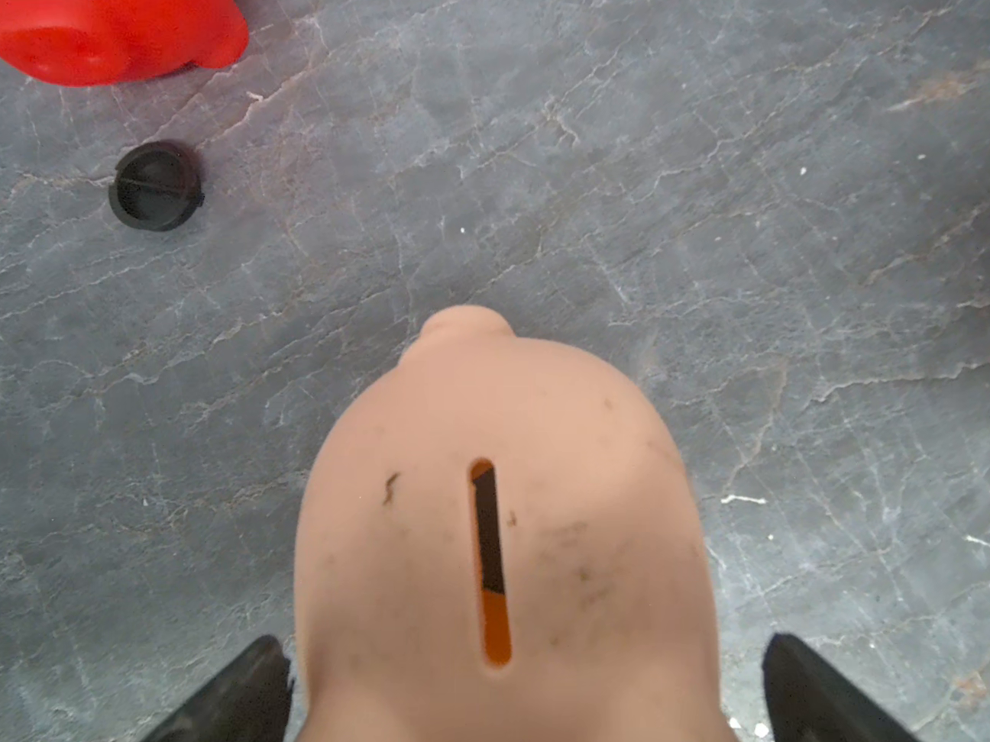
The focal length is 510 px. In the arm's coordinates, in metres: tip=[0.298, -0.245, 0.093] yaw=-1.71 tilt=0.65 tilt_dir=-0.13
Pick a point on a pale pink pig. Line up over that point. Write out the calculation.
Pale pink pig: pixel (500, 532)
Where the gripper would land: (524, 650)
Error right in the image ≈ -0.004 m
Error up in the image ≈ 0.021 m
Image right, in the arm's axes = (cos(yaw), sin(yaw)) = (cos(-1.71), sin(-1.71)) = (-0.139, -0.990)
Image up, in the arm's axes = (-sin(yaw), cos(yaw)) = (0.990, -0.139)
Move = error right × image right + error up × image up = -0.004 × (-0.139, -0.990) + 0.021 × (0.990, -0.139) = (0.021, 0.001) m
Target = tip + move = (0.298, -0.245) + (0.021, 0.001) = (0.319, -0.244) m
Distance to move = √(0.021² + 0.001²) = 0.021 m
Lined up before the move (within 0.02 m)? 0.021 ≥ 0.02, so no
